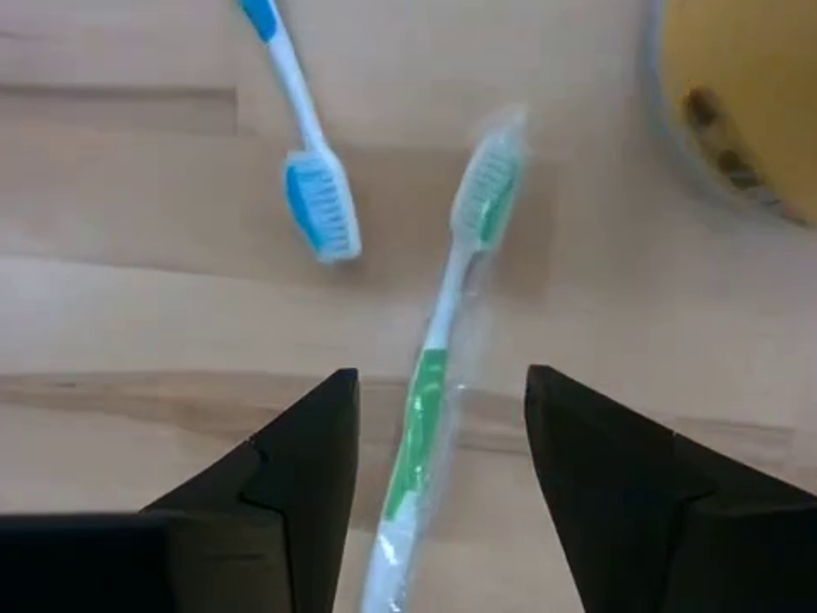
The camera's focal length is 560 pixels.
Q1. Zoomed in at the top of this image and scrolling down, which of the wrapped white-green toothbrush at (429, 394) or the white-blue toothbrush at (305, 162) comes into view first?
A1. the white-blue toothbrush

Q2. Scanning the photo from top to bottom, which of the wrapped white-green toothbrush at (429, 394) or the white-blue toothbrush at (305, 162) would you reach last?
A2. the wrapped white-green toothbrush

